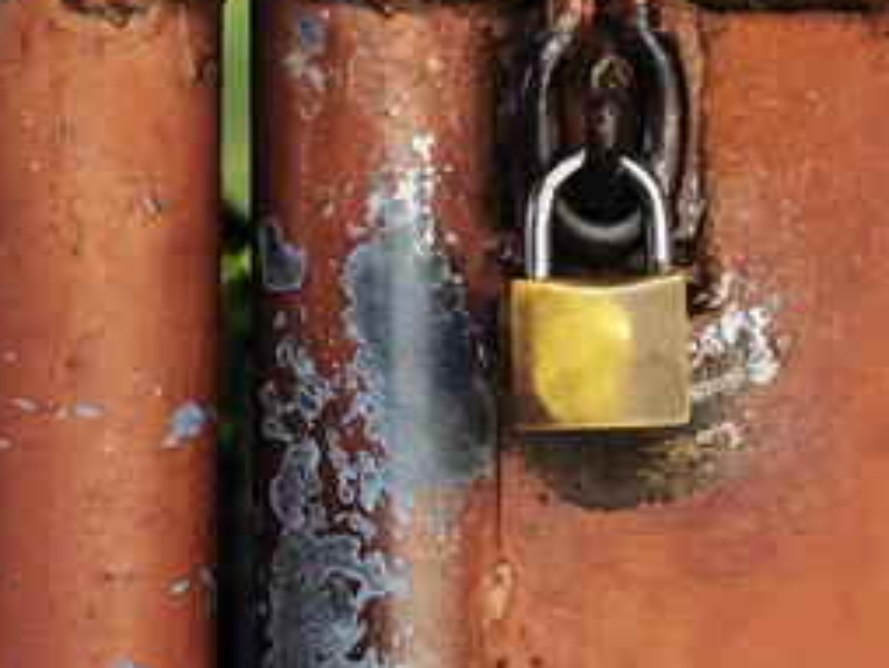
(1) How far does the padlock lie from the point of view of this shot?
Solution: The padlock is at a depth of 623 millimetres.
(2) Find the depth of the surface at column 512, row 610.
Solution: The scene depth at the surface at column 512, row 610 is 686 millimetres.
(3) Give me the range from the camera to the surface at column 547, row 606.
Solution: From the lens, the surface at column 547, row 606 is about 686 millimetres away.
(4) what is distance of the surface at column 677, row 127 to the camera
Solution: Measured from the camera, the surface at column 677, row 127 is 655 millimetres away.
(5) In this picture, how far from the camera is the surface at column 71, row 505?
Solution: In camera coordinates, the surface at column 71, row 505 has a depth of 673 millimetres.
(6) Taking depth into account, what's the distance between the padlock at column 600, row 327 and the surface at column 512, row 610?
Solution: Between the padlock at column 600, row 327 and the surface at column 512, row 610, the distance is 98 millimetres.
